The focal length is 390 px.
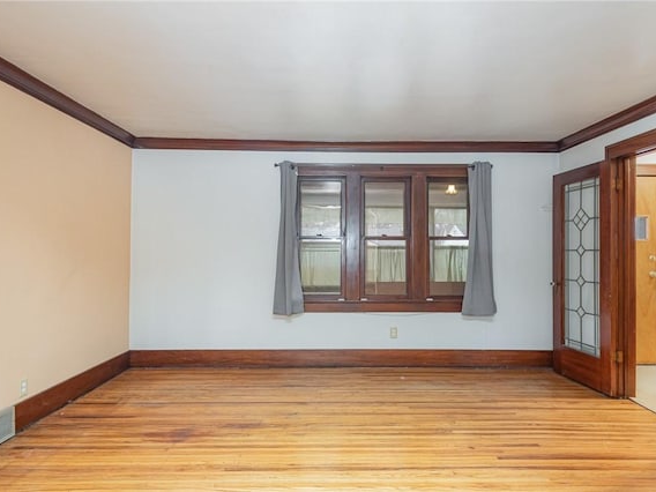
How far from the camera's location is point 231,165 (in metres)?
4.36

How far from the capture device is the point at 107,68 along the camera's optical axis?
2.65 metres

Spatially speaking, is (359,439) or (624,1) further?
(359,439)

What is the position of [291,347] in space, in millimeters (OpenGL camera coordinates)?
(-396, -1119, -4316)

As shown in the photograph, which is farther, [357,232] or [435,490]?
[357,232]

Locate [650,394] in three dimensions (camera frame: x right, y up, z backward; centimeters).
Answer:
(294, -135, -342)

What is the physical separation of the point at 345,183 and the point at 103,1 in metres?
2.81

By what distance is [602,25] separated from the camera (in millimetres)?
2002

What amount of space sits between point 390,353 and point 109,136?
12.0ft

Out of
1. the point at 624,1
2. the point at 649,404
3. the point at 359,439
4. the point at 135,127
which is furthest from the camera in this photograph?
the point at 135,127

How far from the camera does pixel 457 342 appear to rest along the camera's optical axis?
14.1 feet

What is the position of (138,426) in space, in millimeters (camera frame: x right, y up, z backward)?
(-1386, -1323, -2900)

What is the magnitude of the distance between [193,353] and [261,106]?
8.94ft

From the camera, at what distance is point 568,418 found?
2.94 metres

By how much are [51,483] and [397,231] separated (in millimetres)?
3545

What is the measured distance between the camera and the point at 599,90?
9.21ft

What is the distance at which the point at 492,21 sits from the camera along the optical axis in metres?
1.97

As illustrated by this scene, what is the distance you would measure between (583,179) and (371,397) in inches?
116

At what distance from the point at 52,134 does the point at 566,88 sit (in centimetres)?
392

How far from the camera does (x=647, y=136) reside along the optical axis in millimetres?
3026

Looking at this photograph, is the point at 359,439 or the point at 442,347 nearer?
the point at 359,439

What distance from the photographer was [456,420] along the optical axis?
9.55 ft

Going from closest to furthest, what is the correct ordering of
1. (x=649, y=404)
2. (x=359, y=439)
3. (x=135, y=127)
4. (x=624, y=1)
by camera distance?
(x=624, y=1) → (x=359, y=439) → (x=649, y=404) → (x=135, y=127)
